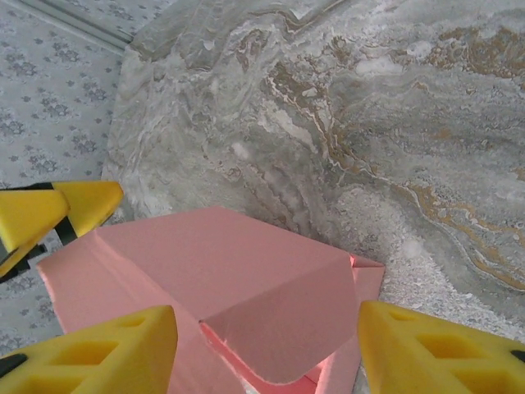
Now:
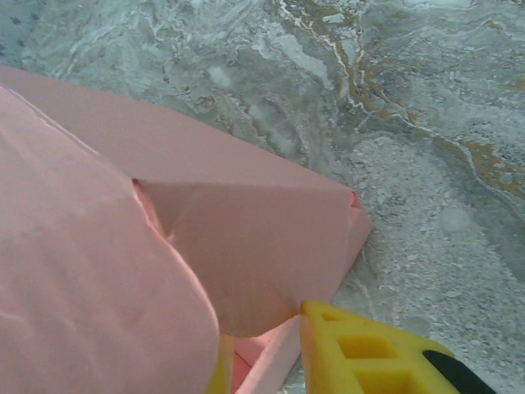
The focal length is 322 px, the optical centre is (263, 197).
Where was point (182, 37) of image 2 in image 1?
[210, 120]
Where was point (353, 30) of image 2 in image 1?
[325, 101]
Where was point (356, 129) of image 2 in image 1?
[337, 184]
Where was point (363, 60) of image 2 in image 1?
[335, 126]
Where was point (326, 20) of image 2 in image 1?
[304, 95]
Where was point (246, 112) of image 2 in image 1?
[263, 177]
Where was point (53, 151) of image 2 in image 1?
[141, 292]
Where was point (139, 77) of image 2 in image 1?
[187, 156]
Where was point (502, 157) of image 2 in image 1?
[438, 196]
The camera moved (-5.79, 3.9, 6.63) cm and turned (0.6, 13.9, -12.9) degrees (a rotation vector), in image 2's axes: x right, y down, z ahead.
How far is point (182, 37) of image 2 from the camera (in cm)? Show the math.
Match in image 1: (210, 120)
Lens distortion: small
Corrected for the turn = (210, 120) rotated by (-0.6, -13.9, 12.9) degrees = (146, 99)
Disparity in y = 99 - 37 = 62 px
Pixels from centre = 99 - 197 = -98 px
Depth = (focal length * move down - pixels from centre * move ahead) / disparity = (322 * 3.9 - (-98) * 6.63) / 62 = (1255.8 - (-649.74)) / 62 = 1905.54 / 62 = 30.7 cm
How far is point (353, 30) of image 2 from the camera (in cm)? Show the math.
Match in image 1: (325, 101)
Lens distortion: small
Corrected for the turn = (325, 101) rotated by (-0.6, -13.9, 12.9) degrees = (266, 114)
Disparity in x = 266 - 353 = -87 px
Pixels from centre = 266 - 263 = 3 px
Depth = (focal length * move right - pixels from centre * move ahead) / disparity = (322 * (-5.79) - 3 * 6.63) / (-87) = (-1864.38 - 19.89) / (-87) = -1884.27 / (-87) = 21.7 cm
